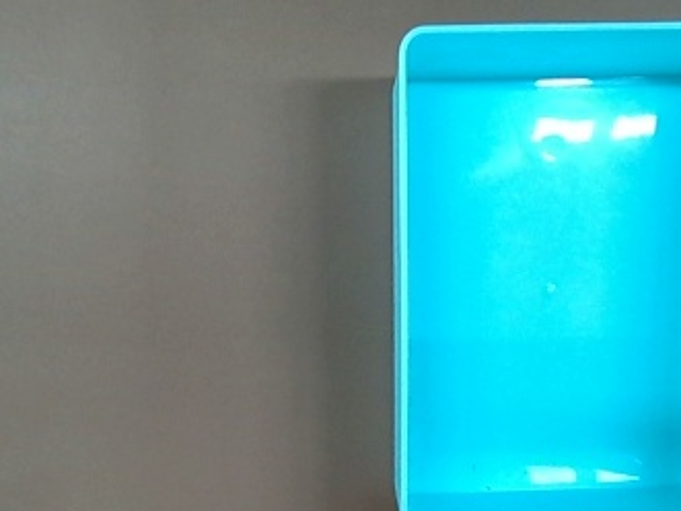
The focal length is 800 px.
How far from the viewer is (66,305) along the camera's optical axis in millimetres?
557

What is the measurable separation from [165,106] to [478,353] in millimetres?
281

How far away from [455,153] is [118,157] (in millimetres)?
235

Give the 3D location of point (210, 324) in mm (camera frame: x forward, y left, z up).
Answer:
(564, 93, -50)

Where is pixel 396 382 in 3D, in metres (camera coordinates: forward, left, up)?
(0.560, -0.039, -0.090)

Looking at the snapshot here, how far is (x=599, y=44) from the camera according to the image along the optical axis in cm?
50.5

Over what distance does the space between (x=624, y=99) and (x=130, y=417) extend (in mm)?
415

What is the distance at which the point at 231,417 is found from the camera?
0.567 meters

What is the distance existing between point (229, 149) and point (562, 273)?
0.252 metres

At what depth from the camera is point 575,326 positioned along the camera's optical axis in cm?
58.1

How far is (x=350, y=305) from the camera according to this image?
57.0 centimetres

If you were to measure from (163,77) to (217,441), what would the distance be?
0.850 feet

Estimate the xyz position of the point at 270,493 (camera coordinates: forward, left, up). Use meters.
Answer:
(0.570, 0.052, -0.175)

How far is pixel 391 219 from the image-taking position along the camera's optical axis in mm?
571

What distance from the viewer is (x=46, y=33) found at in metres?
0.552

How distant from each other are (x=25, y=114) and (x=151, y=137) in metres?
0.088

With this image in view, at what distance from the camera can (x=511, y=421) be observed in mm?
580

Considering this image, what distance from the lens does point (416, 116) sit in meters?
0.570
